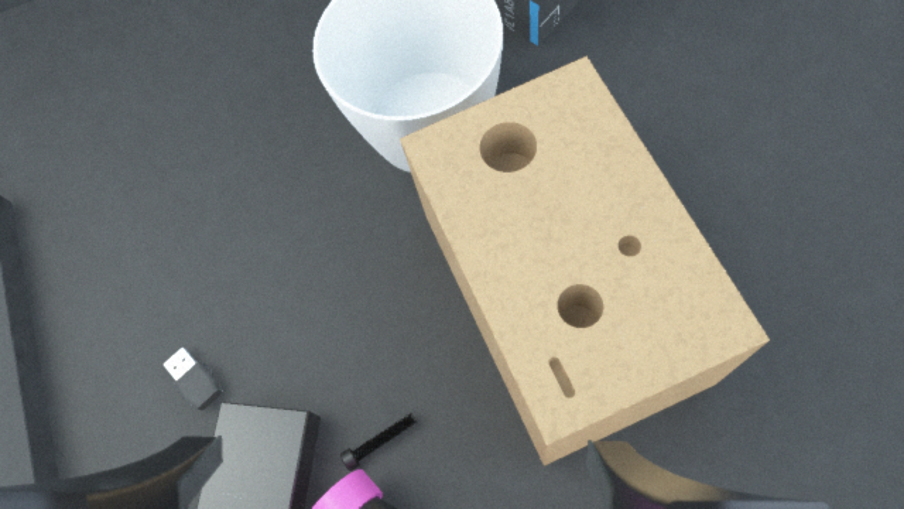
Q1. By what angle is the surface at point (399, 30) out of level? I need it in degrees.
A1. 80

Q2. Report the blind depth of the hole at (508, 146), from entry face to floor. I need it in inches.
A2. 1.0

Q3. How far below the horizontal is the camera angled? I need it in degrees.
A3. 68

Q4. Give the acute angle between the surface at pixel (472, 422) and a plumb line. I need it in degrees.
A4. 90

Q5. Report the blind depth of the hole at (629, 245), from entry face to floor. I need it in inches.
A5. 0.3

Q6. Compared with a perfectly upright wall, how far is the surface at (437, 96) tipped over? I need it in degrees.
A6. 90

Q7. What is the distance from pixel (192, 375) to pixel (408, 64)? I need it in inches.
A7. 7.7

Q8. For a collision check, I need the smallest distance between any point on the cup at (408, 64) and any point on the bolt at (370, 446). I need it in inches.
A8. 4.7

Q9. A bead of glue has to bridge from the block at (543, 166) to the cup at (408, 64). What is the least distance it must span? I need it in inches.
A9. 0.3

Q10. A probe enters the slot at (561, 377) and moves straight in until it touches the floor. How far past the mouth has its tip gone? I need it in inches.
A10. 0.2

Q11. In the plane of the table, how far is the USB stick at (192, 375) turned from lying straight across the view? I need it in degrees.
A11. 46

